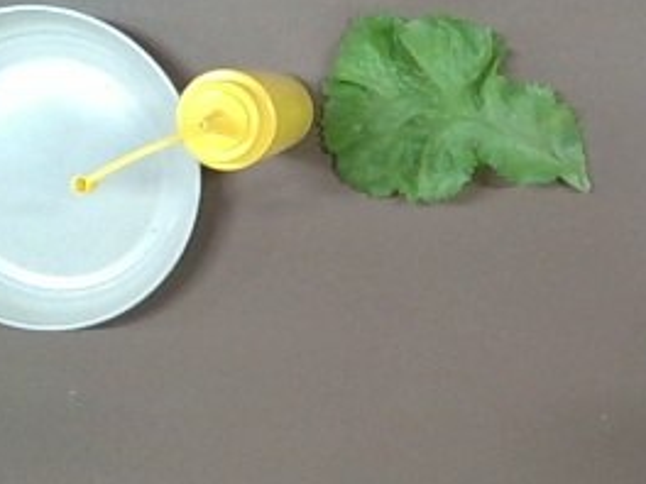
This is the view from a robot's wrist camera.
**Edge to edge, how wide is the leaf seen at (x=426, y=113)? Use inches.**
4.0 inches

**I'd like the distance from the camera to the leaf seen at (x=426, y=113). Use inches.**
22.5 inches

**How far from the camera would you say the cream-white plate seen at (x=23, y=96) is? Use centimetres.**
58.5 centimetres

